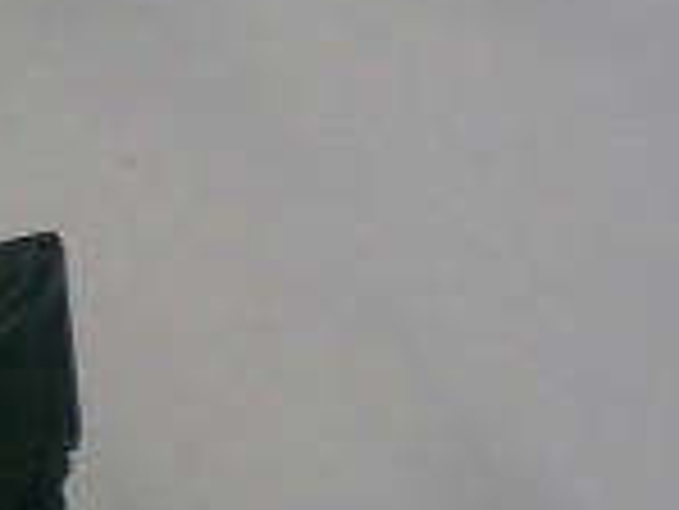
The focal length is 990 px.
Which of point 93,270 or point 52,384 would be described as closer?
point 52,384

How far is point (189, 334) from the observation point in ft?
0.706

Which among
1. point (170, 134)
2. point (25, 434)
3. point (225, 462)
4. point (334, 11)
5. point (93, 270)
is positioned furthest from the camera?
point (334, 11)

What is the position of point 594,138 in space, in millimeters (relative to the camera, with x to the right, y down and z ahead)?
(79, -36, 305)

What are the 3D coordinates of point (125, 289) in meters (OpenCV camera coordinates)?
(-0.047, 0.007, 0.221)

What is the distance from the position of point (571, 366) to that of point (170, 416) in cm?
9.4

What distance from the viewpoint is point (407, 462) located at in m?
0.202

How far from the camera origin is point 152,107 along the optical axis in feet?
0.889

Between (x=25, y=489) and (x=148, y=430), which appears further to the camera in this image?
(x=148, y=430)

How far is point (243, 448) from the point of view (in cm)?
19.7

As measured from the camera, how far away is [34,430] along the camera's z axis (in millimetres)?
84

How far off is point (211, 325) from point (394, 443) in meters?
0.048

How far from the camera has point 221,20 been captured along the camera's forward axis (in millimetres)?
311

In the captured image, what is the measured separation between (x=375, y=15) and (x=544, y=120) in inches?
2.75

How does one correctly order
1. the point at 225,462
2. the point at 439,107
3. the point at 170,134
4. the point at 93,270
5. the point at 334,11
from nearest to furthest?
the point at 225,462
the point at 93,270
the point at 170,134
the point at 439,107
the point at 334,11

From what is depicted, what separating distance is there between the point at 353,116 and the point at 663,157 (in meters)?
0.099

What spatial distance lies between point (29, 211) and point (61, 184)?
12mm

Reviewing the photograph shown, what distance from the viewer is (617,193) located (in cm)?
28.7

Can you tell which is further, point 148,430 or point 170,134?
point 170,134

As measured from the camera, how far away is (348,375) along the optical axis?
0.216 m

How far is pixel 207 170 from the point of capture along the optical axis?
25.6cm

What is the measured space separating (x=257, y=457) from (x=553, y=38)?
0.212 metres

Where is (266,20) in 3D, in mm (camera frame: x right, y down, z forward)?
(-23, -75, 317)
